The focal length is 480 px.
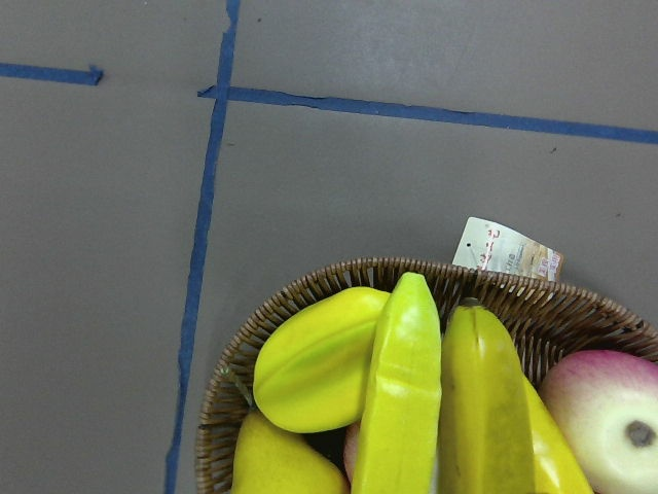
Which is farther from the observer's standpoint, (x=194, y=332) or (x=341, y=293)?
(x=194, y=332)

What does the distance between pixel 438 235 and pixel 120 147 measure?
0.232 m

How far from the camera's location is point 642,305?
329mm

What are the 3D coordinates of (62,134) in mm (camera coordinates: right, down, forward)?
(-190, -79, 337)

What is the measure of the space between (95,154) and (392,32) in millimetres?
230

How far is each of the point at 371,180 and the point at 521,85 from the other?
129 mm

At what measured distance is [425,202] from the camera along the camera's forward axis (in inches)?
13.17

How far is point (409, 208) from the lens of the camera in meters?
0.334

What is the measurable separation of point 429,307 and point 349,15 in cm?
23.2

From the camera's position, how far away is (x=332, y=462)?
0.860 ft

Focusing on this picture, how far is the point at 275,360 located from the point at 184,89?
0.674ft

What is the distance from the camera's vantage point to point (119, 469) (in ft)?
1.045

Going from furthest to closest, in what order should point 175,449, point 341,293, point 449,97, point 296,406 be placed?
1. point 449,97
2. point 175,449
3. point 341,293
4. point 296,406

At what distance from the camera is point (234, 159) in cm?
33.6

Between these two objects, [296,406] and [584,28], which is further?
[584,28]

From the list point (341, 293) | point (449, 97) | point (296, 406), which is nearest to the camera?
point (296, 406)

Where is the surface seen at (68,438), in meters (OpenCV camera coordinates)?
(-0.177, 0.131, 0.320)

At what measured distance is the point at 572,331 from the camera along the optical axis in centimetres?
30.8

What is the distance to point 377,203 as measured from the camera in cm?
33.4

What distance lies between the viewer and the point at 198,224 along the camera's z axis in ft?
1.090

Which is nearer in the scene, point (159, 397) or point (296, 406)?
point (296, 406)

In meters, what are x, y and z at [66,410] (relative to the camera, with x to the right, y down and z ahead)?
(-0.179, 0.112, 0.322)

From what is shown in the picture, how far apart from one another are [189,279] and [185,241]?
27mm
